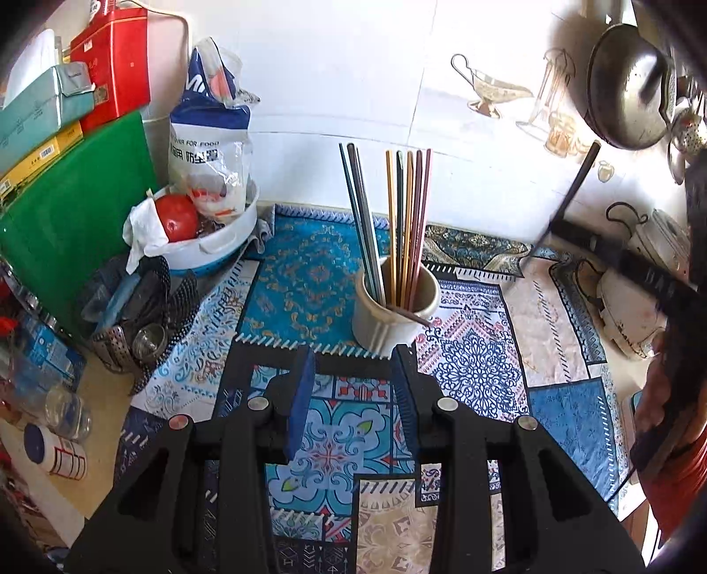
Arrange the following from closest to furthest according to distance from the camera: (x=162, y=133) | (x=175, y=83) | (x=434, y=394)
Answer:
(x=434, y=394) → (x=175, y=83) → (x=162, y=133)

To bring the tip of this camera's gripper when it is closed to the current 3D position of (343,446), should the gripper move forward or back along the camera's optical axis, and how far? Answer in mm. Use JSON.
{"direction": "forward", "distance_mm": 124}

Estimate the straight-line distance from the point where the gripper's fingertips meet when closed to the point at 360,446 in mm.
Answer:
189

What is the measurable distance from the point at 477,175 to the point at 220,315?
1.448 feet

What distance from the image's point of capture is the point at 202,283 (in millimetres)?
330

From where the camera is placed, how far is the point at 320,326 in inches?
13.79

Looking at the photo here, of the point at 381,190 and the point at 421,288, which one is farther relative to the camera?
the point at 381,190

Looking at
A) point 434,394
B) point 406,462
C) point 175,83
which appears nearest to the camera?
point 434,394

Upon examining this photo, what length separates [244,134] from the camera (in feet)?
0.843

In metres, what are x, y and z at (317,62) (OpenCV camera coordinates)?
(-0.049, -0.296, 0.271)

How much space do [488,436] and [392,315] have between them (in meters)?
0.195

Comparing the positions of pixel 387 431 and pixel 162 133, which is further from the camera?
pixel 162 133

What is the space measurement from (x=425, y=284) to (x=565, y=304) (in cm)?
37.6

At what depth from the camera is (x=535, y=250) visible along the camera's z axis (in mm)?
442

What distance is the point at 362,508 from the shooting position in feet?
0.688

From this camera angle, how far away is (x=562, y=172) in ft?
1.115

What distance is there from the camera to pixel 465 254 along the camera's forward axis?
18.92 inches

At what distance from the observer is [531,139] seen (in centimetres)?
31.3

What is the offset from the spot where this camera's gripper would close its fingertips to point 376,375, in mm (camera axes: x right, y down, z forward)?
(27, 76, 185)

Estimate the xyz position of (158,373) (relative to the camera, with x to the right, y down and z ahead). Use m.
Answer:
(-0.244, 0.112, 0.261)

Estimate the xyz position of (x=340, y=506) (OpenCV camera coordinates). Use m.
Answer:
(-0.014, 0.228, 0.209)

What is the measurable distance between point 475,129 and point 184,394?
1.737 feet

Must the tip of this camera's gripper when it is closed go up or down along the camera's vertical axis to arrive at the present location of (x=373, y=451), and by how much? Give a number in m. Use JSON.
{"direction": "down", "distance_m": 0.147}

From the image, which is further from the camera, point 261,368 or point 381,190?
point 381,190

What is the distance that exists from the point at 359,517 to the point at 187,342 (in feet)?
0.976

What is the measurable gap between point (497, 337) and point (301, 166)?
1.326ft

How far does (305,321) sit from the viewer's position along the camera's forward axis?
35.3 centimetres
